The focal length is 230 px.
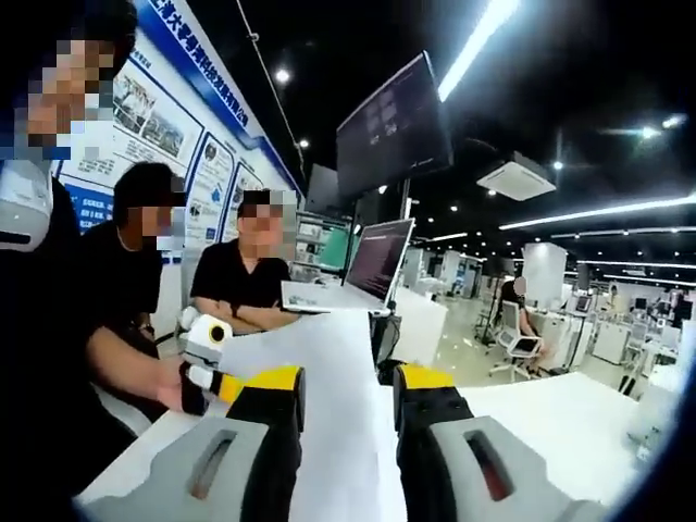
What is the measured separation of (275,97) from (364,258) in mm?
2672

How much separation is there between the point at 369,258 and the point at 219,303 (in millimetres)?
634

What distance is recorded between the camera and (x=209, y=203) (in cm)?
187.3

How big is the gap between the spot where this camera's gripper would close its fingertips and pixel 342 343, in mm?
76

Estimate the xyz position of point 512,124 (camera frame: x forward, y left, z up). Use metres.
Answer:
(1.742, -1.878, 1.598)

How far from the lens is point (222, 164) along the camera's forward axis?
1911 mm

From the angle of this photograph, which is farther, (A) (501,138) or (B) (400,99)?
(A) (501,138)

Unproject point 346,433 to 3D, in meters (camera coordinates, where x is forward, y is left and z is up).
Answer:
(0.148, 0.002, -0.137)

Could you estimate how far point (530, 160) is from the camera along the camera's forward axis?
203.9 cm

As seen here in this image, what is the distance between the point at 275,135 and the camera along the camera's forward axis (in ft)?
9.675

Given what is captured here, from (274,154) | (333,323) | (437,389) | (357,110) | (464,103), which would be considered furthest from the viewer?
(274,154)

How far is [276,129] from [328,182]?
226.5cm

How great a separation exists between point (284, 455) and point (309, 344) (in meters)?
0.159

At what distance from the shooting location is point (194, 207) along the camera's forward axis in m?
1.634

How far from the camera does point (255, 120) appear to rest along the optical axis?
2263mm

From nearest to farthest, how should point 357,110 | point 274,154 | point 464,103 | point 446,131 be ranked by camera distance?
point 446,131
point 357,110
point 464,103
point 274,154

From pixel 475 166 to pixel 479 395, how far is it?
3538 mm

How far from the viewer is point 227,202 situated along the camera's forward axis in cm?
223.4

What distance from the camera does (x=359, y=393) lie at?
6.59 inches

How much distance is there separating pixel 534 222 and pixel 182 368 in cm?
552.8

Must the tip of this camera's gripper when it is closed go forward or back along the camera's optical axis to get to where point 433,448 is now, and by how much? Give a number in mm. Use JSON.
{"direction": "back", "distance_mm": 80}

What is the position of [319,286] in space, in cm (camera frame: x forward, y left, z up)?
(77.3, 10.0, -7.7)

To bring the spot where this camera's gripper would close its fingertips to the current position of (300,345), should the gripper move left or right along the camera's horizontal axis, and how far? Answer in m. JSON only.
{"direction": "left", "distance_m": 0.058}

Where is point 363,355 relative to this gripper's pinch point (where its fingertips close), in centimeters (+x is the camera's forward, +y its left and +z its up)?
(5.9, -0.2, -2.4)

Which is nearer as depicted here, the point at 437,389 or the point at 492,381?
the point at 437,389

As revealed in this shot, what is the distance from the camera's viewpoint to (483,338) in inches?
140.48

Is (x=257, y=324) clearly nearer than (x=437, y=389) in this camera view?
No
